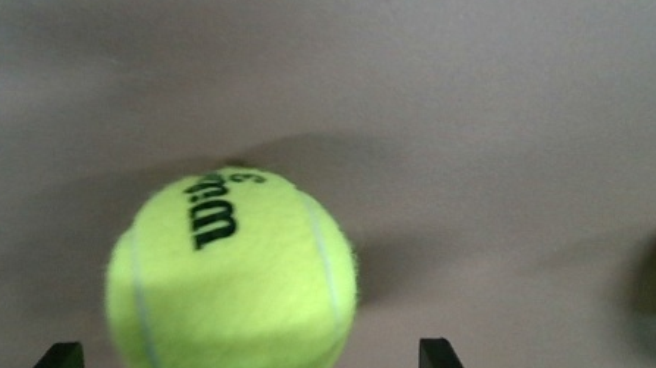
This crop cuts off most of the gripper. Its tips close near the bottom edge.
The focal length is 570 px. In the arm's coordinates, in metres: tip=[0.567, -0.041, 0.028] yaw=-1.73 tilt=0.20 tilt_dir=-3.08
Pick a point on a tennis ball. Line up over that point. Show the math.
Tennis ball: at (232, 293)
Where the gripper would land: (252, 352)
Offset right in the picture ~ -0.003 m
Offset up in the picture ~ 0.034 m
Picture right, in the arm's axes = (cos(yaw), sin(yaw)) = (cos(-1.73), sin(-1.73)) = (-0.159, -0.987)
Picture up, in the arm's axes = (-sin(yaw), cos(yaw)) = (0.987, -0.159)
Move = offset right * picture right + offset up * picture up = -0.003 * (-0.159, -0.987) + 0.034 * (0.987, -0.159) = (0.034, -0.002) m
Goal = tip + move = (0.567, -0.041) + (0.034, -0.002) = (0.601, -0.043) m
Distance to move = sqrt(0.034**2 + (-0.002)**2) = 0.034 m
Lined up before moving (within 0.02 m)? 0.034 >= 0.02, so no
